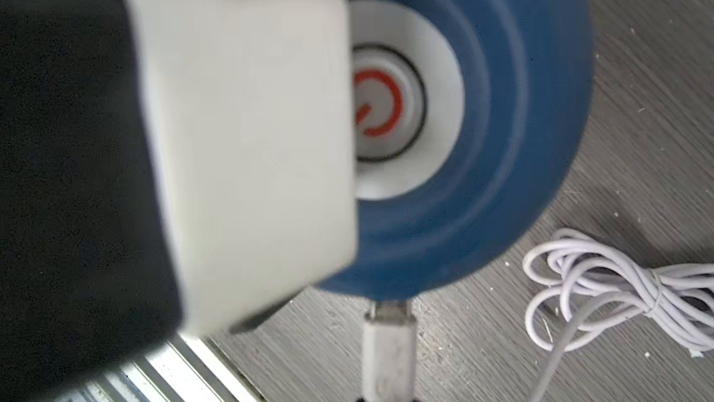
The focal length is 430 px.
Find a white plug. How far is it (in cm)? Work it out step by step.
Position in the image: (387, 354)
Edges: (361, 367), (415, 369)
Span in pixels = √((415 - 361)² + (369 - 367)²) = 54 px
Physical span ≈ 1.1 cm
Distance = focal length × physical span / span in pixels = 430 × 1.1 / 54 = 8.8 cm
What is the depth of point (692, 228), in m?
0.217
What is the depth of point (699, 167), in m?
0.213
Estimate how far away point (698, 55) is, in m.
0.206
